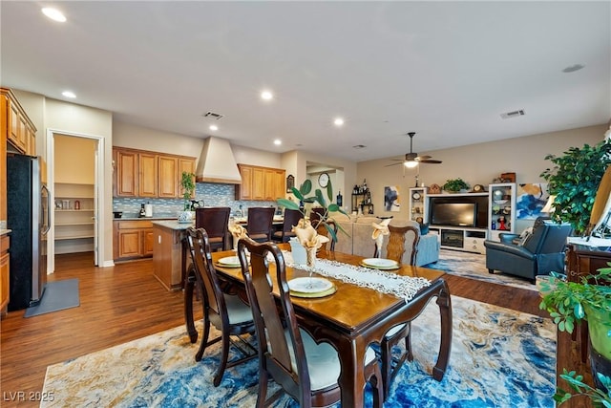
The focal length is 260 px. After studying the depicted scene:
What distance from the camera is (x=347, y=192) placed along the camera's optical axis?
9.00 m

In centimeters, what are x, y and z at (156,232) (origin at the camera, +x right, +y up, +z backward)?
(-227, -43, -387)

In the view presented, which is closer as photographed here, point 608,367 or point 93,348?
point 608,367

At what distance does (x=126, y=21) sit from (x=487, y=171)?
24.5 ft

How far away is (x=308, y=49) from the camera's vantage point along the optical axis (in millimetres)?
2625

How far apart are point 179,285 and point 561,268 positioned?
225 inches

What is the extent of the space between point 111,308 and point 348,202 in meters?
7.32

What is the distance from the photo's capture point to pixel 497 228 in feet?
20.0

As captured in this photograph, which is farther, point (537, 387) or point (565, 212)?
point (565, 212)

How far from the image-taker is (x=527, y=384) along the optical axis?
1704mm

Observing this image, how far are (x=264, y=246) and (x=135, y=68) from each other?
3232 millimetres

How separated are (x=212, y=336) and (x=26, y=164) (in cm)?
281

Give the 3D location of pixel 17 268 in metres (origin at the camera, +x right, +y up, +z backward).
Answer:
(-3.15, -0.71, -2.79)

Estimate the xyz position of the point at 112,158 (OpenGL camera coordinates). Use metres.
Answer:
(-3.64, 0.86, -4.80)

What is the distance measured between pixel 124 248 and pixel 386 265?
5075 mm

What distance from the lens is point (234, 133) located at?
575cm

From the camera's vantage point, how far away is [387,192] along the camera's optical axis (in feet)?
27.5

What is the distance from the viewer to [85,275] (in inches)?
158

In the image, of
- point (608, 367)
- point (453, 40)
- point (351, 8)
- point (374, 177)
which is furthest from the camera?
point (374, 177)

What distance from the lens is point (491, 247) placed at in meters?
4.46

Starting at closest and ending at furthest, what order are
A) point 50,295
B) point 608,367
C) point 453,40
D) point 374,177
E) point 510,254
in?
1. point 608,367
2. point 453,40
3. point 50,295
4. point 510,254
5. point 374,177

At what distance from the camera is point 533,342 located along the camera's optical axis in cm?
221
